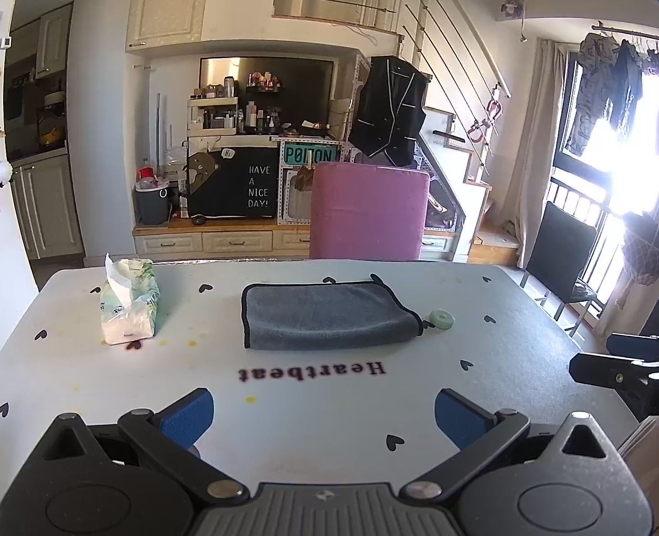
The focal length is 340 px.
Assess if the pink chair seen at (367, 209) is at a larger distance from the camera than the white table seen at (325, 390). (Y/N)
Y
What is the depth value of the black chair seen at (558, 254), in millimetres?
Maybe 1616 mm.
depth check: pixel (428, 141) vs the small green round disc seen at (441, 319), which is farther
It would be pixel (428, 141).
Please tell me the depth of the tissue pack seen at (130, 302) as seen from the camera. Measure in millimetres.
469 mm from the camera.
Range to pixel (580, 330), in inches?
I'd say 79.8 in.
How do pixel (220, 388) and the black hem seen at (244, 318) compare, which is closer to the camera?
Pixel (220, 388), it seems.
